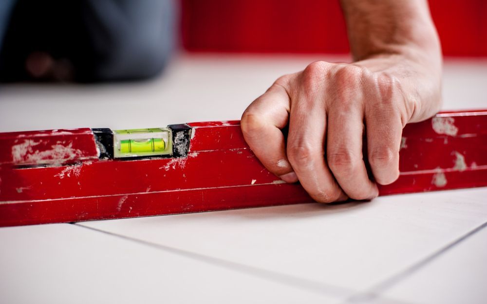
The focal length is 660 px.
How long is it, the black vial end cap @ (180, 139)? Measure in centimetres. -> 2.1 centimetres
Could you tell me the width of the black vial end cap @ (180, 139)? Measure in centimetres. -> 1.1 centimetres
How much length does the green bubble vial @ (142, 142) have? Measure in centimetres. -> 3.7 centimetres
